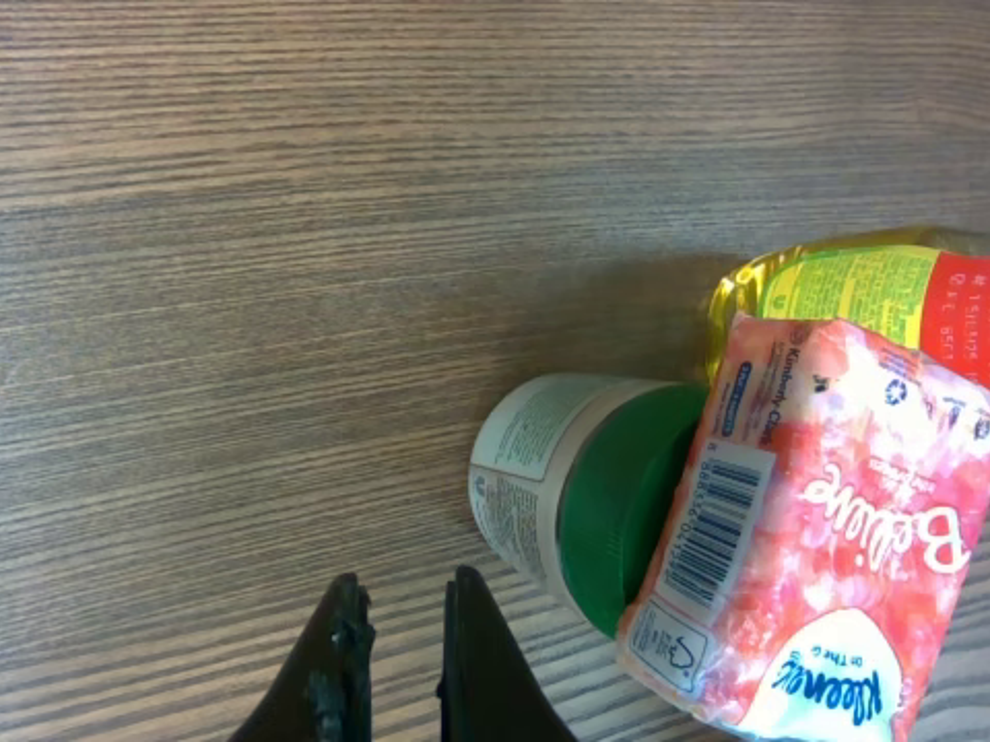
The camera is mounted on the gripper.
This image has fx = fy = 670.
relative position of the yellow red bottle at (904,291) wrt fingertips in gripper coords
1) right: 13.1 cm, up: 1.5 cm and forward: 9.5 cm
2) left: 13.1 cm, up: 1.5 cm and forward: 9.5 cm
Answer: 1
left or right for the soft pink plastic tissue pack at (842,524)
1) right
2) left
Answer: 1
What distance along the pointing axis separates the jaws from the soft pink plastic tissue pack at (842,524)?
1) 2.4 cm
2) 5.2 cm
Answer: 1
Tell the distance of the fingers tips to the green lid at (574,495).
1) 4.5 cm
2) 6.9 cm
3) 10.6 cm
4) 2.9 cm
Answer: 2
